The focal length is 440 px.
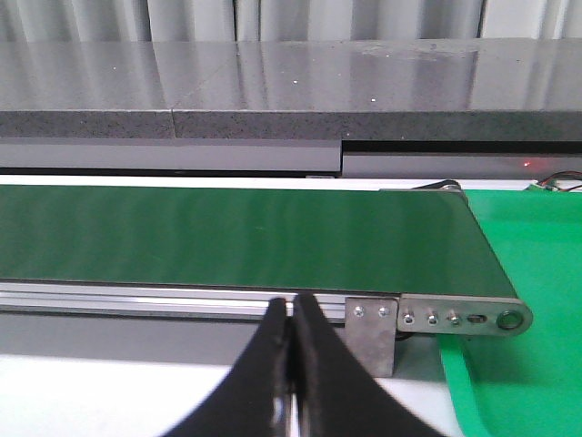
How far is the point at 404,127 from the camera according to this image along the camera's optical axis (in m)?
0.548

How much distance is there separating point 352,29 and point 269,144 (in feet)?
1.936

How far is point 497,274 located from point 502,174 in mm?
321

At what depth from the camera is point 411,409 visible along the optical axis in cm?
28.3

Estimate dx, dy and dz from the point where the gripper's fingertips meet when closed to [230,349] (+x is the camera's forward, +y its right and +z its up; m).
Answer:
(0.217, -0.049, -0.073)

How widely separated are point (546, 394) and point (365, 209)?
179mm

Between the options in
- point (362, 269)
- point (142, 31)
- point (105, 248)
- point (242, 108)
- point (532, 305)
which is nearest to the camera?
point (362, 269)

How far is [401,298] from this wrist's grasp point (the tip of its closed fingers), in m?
0.173

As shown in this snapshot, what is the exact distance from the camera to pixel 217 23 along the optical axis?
108.2 centimetres

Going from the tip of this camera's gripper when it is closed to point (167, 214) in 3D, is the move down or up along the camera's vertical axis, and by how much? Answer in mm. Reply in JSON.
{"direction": "up", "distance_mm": 27}

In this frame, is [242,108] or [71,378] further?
[242,108]

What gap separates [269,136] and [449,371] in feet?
1.231

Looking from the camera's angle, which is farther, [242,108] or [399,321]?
[242,108]

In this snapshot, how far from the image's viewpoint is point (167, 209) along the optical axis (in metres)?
0.389

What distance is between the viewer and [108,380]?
0.313 meters

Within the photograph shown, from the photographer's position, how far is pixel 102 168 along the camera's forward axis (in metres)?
0.625

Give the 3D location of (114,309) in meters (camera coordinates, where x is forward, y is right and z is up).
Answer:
(0.310, -0.125, -0.070)

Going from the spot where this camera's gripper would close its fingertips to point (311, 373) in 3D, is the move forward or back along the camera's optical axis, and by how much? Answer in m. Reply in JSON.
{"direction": "back", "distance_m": 0.039}

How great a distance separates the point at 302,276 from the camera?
11.78 inches

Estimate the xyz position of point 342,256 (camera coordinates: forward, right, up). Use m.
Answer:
(0.318, 0.034, -0.034)

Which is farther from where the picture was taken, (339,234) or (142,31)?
(142,31)

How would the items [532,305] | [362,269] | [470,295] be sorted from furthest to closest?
[532,305] > [362,269] > [470,295]

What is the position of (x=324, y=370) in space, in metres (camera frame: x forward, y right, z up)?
(0.079, 0.005, -0.029)

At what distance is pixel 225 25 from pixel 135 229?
84.4cm

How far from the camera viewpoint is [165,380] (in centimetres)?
31.2

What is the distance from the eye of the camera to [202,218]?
1.227ft

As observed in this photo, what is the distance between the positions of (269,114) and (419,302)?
0.350 metres
